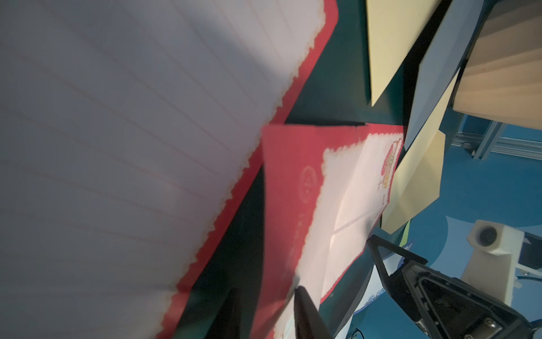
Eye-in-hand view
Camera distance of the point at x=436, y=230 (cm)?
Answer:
58.8
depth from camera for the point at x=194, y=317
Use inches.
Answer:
3.3
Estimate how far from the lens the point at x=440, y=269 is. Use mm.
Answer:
555
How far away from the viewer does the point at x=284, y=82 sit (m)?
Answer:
0.073
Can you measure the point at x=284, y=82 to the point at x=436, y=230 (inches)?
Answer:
29.6
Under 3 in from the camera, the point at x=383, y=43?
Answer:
no
